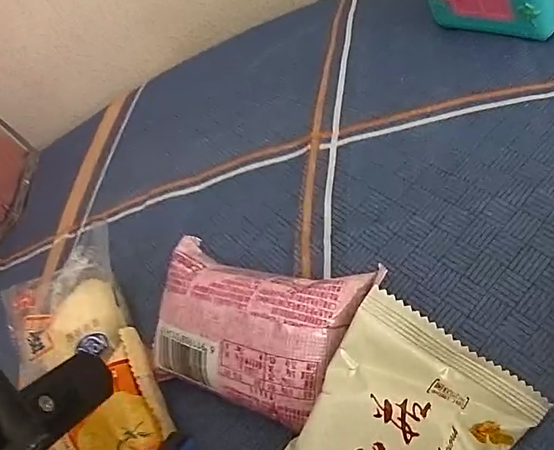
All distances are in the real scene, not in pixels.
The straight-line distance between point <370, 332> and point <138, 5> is 37 cm.
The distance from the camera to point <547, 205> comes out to 15 cm.
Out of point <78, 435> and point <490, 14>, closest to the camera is point <78, 435>.
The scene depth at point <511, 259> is 15 cm.
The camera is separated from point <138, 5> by 38 cm.
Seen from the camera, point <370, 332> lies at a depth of 13 cm.
